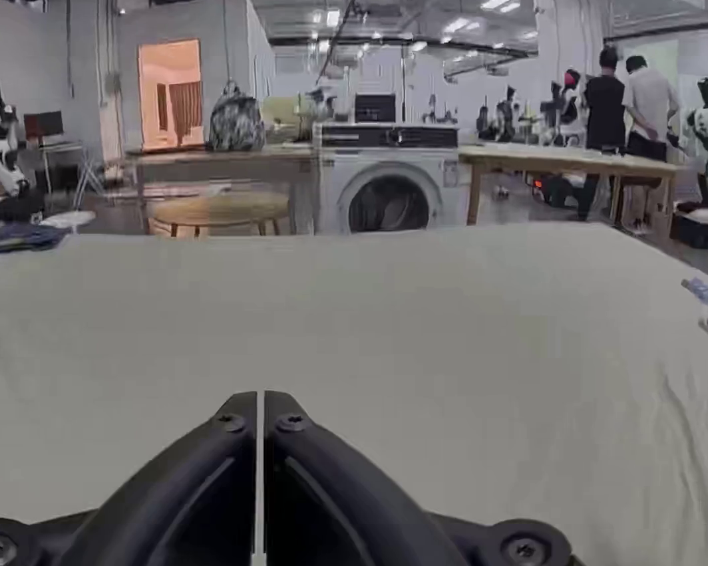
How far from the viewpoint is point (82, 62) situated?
13.256 ft

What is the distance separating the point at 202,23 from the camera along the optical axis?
4807mm

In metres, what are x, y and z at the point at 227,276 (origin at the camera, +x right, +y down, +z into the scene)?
(-0.251, -0.011, 0.726)

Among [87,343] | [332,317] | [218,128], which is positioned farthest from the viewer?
[218,128]

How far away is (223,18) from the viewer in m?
4.852

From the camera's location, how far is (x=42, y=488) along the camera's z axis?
0.234 meters

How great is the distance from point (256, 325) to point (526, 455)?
0.408 m

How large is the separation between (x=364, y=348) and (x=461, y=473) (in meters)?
0.230

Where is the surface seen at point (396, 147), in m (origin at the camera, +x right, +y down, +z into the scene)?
(0.183, -0.524, 1.437)

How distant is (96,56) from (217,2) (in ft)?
7.302

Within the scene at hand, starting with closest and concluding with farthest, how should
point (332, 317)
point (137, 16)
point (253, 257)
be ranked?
point (332, 317)
point (253, 257)
point (137, 16)

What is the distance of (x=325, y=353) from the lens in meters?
0.513

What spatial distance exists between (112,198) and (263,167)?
12.101 feet

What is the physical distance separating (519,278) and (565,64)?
6644mm

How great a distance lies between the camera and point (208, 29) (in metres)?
4.873

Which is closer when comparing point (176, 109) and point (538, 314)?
point (538, 314)

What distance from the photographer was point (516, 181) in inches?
214.12

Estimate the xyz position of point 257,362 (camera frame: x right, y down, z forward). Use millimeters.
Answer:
(-121, 107, 480)

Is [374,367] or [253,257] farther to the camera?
[253,257]

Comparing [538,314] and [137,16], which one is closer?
[538,314]

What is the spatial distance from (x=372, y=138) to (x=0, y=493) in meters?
1.484

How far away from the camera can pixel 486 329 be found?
585 mm

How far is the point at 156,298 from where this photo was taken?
59.9 cm
